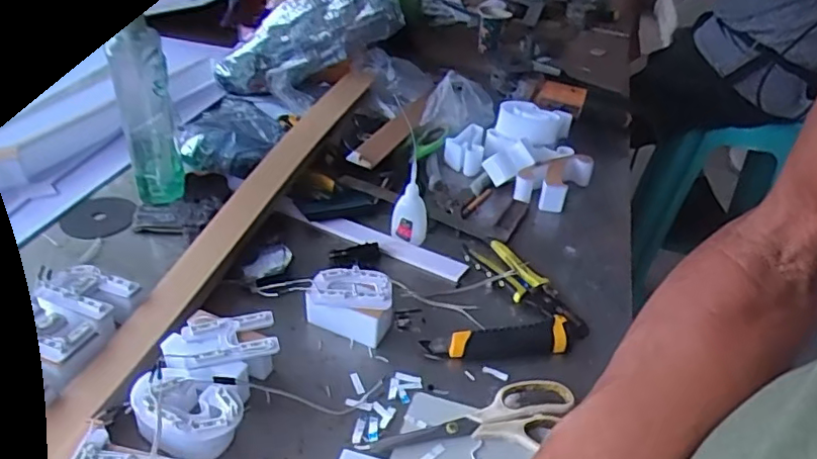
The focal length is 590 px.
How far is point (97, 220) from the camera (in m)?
0.752
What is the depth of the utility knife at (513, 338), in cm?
62.0
